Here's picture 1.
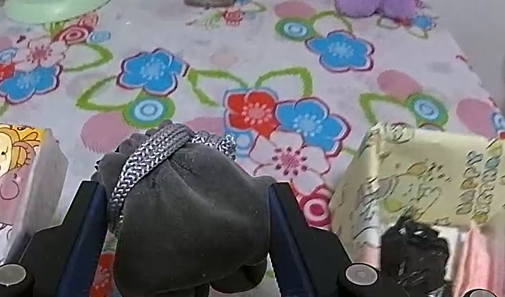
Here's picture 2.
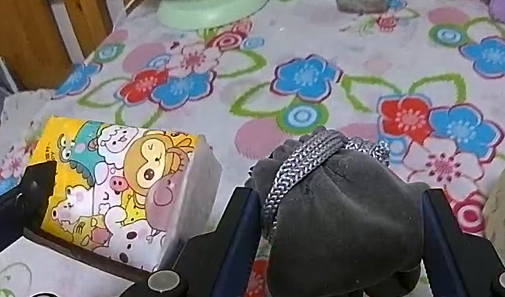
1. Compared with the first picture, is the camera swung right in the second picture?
no
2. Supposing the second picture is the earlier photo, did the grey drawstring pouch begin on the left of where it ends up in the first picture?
no
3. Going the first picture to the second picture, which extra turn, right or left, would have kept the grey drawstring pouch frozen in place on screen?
right
